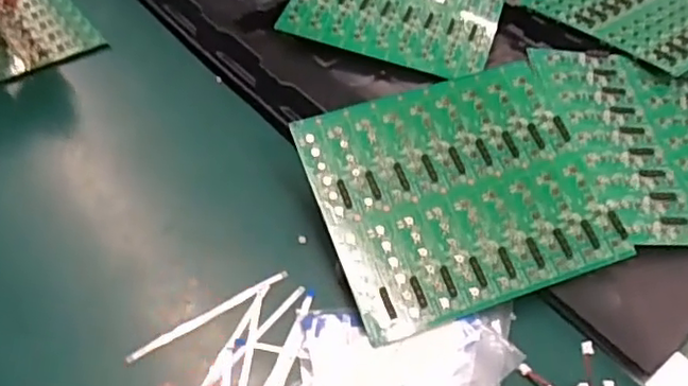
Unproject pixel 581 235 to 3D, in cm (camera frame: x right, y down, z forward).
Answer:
(16.4, 3.0, 46.3)

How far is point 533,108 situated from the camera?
507mm

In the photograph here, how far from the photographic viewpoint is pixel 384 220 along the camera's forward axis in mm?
460

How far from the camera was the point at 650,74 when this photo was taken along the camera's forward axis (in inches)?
22.68

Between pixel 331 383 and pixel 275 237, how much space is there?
0.416 ft

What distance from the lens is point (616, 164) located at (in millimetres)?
511

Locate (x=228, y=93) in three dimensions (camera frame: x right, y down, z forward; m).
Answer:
(-0.103, -0.088, 0.594)

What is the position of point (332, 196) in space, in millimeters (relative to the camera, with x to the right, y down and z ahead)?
(-8, 3, 464)

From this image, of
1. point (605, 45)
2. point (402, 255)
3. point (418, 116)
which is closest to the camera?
point (402, 255)

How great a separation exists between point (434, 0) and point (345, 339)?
1.201 feet

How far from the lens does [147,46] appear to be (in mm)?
631

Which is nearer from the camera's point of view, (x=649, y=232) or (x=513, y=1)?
(x=649, y=232)

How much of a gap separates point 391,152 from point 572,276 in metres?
0.152

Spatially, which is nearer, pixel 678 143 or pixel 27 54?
pixel 678 143

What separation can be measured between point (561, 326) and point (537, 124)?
0.152 metres

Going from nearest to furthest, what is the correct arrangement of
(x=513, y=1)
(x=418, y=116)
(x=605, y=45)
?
(x=418, y=116) < (x=605, y=45) < (x=513, y=1)

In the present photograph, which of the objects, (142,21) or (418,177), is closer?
(418,177)

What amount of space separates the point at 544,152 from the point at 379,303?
0.562 feet

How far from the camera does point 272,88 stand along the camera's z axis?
21.96 inches

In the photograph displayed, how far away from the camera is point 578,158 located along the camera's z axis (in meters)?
0.498

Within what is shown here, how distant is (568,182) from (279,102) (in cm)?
23.8

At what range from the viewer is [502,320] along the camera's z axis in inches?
17.70

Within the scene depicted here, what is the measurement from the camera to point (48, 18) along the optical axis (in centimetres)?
64.6
